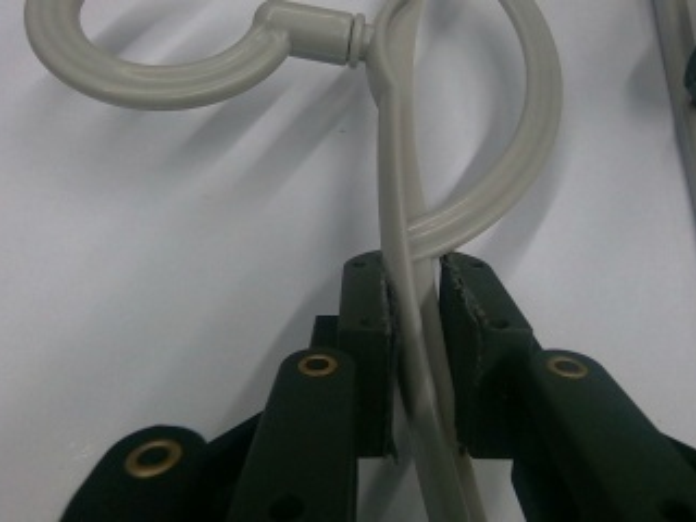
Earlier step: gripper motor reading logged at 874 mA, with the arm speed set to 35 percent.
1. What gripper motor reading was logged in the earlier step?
874 mA
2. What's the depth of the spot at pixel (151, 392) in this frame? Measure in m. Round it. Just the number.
0.12
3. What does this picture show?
A dark robotic gripper closes around a pale grey object with looped handles, over a white surface.
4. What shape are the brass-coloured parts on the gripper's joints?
They are round rings.
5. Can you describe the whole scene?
A dark gripper with brass-coloured rings at its joints reaches in from the bottom of the view. Between its jaws are the long, thin parts of a light grey object with curved loops at the top. The background is a plain white surface with soft shadows, and part of another greyish object shows at the right edge.
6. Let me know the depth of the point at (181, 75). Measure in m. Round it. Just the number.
0.10
